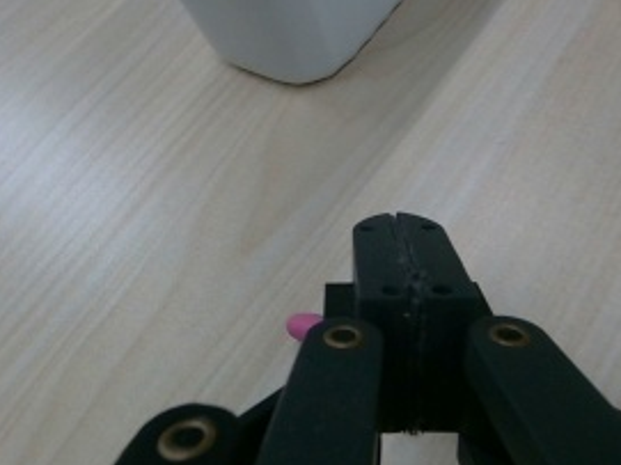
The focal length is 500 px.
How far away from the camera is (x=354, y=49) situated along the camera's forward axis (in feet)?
0.598

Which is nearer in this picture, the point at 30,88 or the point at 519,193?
the point at 519,193

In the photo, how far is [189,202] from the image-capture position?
18.0 cm

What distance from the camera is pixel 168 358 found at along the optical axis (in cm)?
15.3

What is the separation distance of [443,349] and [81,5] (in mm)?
281

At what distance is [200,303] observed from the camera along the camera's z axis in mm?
158

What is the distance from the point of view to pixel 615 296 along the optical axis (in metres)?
0.117

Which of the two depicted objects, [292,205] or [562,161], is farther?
[292,205]

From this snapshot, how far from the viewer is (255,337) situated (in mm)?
147

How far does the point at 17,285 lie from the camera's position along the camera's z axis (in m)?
0.189

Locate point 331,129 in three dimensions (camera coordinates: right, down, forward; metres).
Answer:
(0.008, -0.036, 0.173)

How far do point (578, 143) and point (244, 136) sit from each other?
11.4 cm

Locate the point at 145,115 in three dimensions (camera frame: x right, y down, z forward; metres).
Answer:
(-0.067, -0.048, 0.211)

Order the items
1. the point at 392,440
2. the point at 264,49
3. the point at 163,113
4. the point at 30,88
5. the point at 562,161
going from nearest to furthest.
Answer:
the point at 392,440 → the point at 562,161 → the point at 264,49 → the point at 163,113 → the point at 30,88

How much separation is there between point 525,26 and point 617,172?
0.217 ft

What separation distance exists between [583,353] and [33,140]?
23.0 centimetres

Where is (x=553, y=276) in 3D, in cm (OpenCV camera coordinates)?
(6.4, 1.1, 12.5)

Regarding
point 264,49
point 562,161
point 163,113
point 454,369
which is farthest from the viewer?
point 163,113

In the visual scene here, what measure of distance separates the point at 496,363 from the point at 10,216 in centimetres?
20.6

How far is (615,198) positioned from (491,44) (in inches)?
2.81

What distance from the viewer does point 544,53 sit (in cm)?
15.7

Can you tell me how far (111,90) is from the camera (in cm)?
22.7

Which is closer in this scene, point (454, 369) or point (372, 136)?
point (454, 369)
